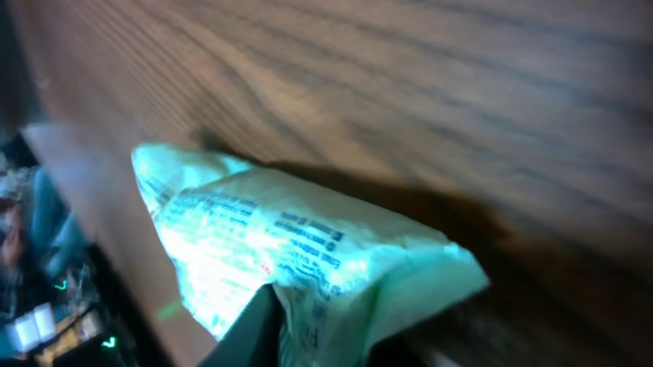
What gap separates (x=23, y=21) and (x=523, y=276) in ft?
1.399

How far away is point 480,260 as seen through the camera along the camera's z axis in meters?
0.068

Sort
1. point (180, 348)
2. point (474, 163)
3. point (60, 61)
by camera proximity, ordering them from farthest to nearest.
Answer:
1. point (180, 348)
2. point (60, 61)
3. point (474, 163)

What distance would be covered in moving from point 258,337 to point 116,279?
0.433 m

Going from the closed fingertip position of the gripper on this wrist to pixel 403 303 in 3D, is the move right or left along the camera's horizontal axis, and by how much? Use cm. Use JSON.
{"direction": "right", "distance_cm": 1.7}

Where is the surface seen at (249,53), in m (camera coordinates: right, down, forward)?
(-0.022, -0.038, 0.097)

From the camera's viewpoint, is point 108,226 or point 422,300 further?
point 108,226

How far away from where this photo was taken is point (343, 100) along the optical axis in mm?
79

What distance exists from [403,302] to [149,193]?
10.3cm

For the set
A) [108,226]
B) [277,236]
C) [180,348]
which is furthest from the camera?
[108,226]

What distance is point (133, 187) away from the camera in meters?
0.229

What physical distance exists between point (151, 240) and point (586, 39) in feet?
0.858

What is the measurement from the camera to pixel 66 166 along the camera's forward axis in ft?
1.321

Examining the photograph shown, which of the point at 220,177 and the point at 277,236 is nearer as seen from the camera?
the point at 277,236

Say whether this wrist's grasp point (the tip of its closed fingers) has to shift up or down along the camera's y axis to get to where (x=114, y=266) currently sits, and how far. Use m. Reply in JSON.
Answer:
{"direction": "down", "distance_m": 0.067}

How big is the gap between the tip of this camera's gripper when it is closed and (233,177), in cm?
4.9

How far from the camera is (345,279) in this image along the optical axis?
0.231 ft

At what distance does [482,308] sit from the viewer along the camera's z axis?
7.2cm

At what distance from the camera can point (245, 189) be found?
9.9cm

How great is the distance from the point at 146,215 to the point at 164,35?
5.61 inches

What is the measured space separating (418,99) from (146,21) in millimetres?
127

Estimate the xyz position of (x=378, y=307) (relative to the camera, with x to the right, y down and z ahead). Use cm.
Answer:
(1.1, 2.6, 6.9)

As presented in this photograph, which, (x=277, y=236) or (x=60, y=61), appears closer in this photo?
(x=277, y=236)

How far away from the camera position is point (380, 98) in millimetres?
72

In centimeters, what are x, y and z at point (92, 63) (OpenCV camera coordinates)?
(-14.4, -7.4, 20.4)

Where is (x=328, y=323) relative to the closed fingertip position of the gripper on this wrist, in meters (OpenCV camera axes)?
(0.001, -0.003, -0.021)

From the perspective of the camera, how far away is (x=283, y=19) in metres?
0.084
